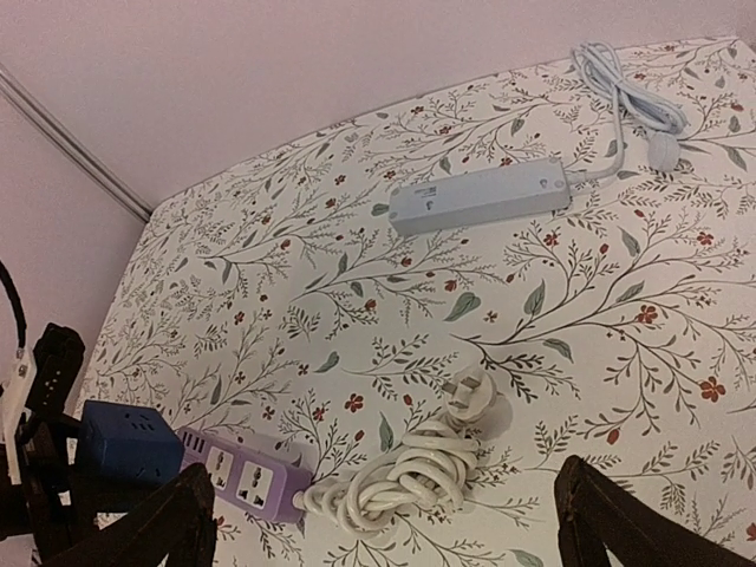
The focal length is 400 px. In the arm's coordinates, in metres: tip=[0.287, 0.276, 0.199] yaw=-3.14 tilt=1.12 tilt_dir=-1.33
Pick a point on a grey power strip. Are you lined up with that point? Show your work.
Grey power strip: at (532, 188)
Spot straight below the gripper: (510, 508)
Offset right in the image ≈ 0.070 m
Offset up in the image ≈ 0.243 m
Image right, in the arm's axes = (cos(yaw), sin(yaw)) = (cos(-3.14), sin(-3.14)) = (-1.000, -0.002)
Image up, in the arm's axes = (-sin(yaw), cos(yaw)) = (0.002, -1.000)
Move = offset right × image right + offset up × image up = 0.070 × (-1.000, -0.002) + 0.243 × (0.002, -1.000) = (-0.070, -0.243) m
Goal = tip + move = (0.287, 0.276) + (-0.070, -0.243) = (0.217, 0.033) m
Length of the move = √((-0.070)² + (-0.243)²) = 0.253 m
Lined up (within 0.02 m)? 0.253 ≥ 0.02, so no
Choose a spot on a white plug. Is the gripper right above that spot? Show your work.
White plug: at (470, 389)
Spot straight below the gripper: (510, 508)
Offset right in the image ≈ -0.008 m
Offset up in the image ≈ 0.076 m
Image right, in the arm's axes = (cos(yaw), sin(yaw)) = (cos(-3.14), sin(-3.14)) = (-1.000, -0.002)
Image up, in the arm's axes = (-sin(yaw), cos(yaw)) = (0.002, -1.000)
Move = offset right × image right + offset up × image up = -0.008 × (-1.000, -0.002) + 0.076 × (0.002, -1.000) = (0.008, -0.076) m
Goal = tip + move = (0.287, 0.276) + (0.008, -0.076) = (0.295, 0.200) m
Length of the move = √(0.008² + (-0.076)²) = 0.076 m
Lined up (within 0.02 m)? 0.076 ≥ 0.02, so no
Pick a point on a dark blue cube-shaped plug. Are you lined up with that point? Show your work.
Dark blue cube-shaped plug: at (126, 442)
Spot straight below the gripper: (510, 508)
Offset right in the image ≈ -0.190 m
Offset up in the image ≈ 0.028 m
Image right, in the arm's axes = (cos(yaw), sin(yaw)) = (cos(-3.14), sin(-3.14)) = (-1.000, -0.002)
Image up, in the arm's axes = (-sin(yaw), cos(yaw)) = (0.002, -1.000)
Move = offset right × image right + offset up × image up = -0.190 × (-1.000, -0.002) + 0.028 × (0.002, -1.000) = (0.190, -0.028) m
Goal = tip + move = (0.287, 0.276) + (0.190, -0.028) = (0.477, 0.248) m
Length of the move = √(0.190² + (-0.028)²) = 0.192 m
Lined up (within 0.02 m)? 0.192 ≥ 0.02, so no
